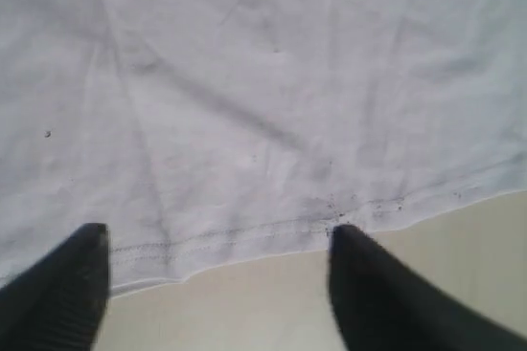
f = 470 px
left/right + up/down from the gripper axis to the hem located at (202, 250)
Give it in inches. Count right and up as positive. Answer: [-0.3, -3.4]
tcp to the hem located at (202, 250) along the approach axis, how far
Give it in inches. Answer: 5.0
